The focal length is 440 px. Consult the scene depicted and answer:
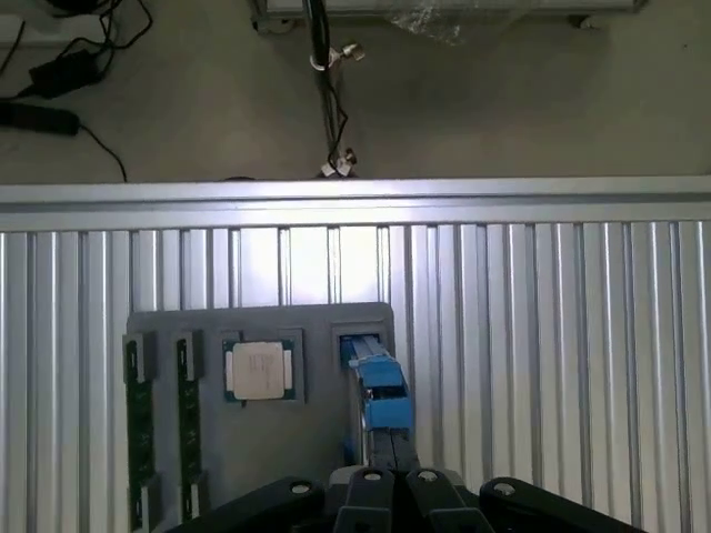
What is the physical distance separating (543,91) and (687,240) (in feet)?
3.396

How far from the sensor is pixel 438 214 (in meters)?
0.352

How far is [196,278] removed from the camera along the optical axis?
0.344 m

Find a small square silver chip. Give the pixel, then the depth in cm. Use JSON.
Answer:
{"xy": [259, 369], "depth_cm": 32.0}

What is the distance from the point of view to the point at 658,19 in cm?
126.2

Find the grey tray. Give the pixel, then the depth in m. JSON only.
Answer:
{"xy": [316, 455], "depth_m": 0.334}

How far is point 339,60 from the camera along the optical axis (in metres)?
0.440

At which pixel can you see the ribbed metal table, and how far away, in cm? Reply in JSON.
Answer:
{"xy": [556, 334], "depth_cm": 35.2}

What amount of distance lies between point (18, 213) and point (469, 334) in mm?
370

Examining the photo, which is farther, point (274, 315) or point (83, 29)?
point (83, 29)

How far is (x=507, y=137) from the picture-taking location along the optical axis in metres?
1.220

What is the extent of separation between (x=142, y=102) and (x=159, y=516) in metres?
1.172

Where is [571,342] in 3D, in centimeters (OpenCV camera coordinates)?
(17.5, 5.7, 35.0)

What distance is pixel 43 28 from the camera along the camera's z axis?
3.772 feet

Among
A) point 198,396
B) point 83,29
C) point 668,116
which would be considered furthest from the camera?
point 668,116

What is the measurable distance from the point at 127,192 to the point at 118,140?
1007 mm

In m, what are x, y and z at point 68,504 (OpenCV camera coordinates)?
(-0.221, 0.180, 0.334)

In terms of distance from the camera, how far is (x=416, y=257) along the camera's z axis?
350mm

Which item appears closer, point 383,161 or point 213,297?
point 213,297

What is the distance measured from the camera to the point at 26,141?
3.864 ft
